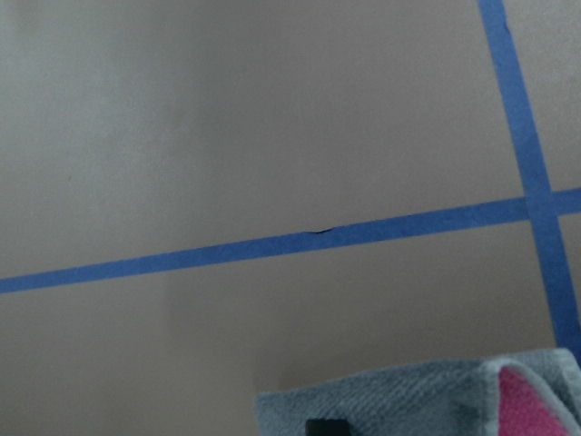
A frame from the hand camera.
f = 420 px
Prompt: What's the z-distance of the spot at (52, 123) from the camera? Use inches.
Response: 11.7 in

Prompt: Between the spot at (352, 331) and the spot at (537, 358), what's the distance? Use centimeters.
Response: 7.4 cm

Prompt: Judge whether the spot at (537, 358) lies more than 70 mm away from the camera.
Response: yes

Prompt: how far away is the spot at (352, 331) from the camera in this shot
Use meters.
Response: 0.194 m

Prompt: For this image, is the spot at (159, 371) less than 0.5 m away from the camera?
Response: yes

